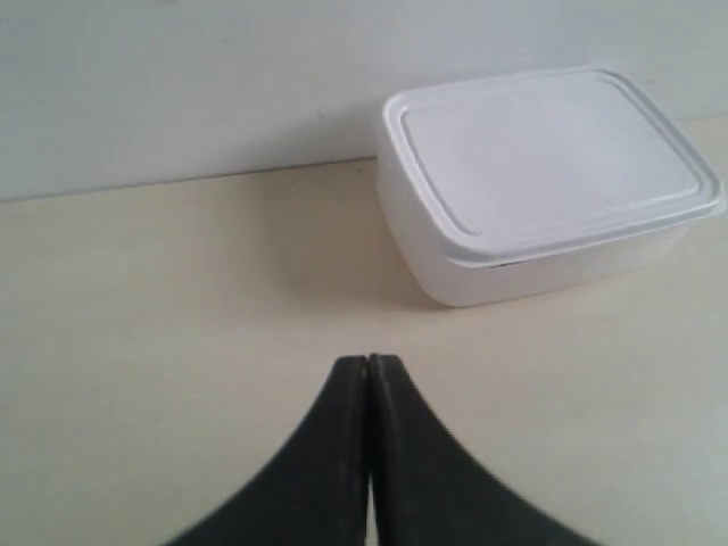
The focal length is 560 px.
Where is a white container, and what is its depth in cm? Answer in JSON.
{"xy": [531, 182], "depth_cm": 31.4}
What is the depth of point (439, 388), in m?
0.304
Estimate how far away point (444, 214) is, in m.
0.293
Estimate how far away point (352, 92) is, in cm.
34.3
